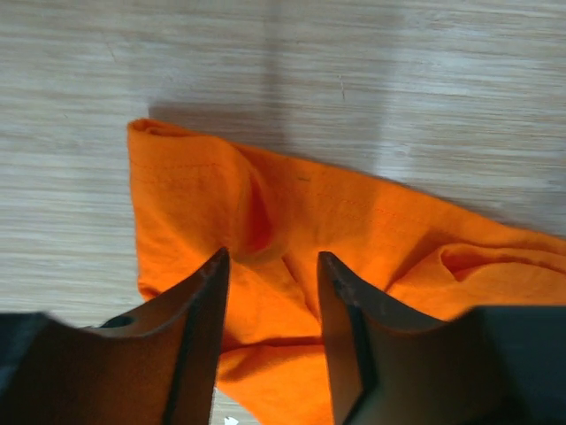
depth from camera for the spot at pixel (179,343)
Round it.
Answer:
0.07 m.
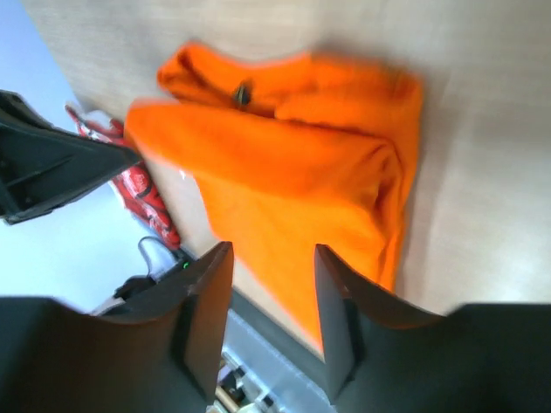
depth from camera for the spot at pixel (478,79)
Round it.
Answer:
0.13 m.
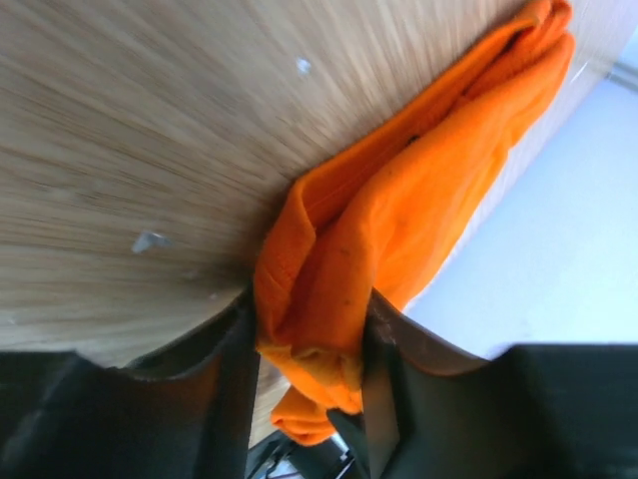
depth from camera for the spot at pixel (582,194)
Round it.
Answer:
0.69 m.
